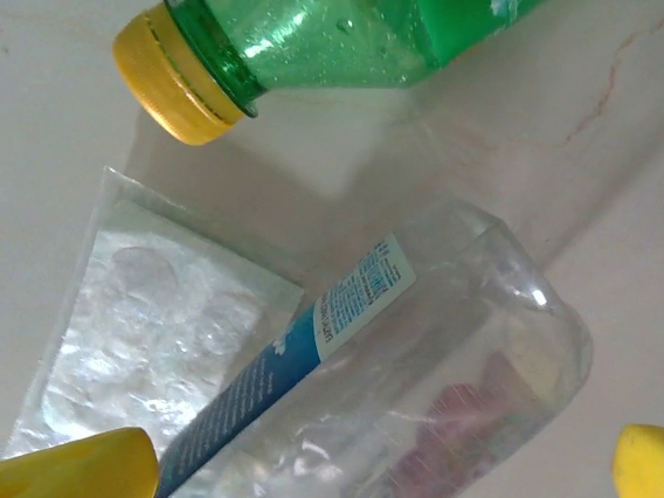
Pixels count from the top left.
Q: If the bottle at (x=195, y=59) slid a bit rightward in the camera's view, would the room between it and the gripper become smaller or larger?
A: smaller
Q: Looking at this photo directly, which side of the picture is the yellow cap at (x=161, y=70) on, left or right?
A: left
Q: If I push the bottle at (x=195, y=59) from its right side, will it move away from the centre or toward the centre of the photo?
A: away from the centre
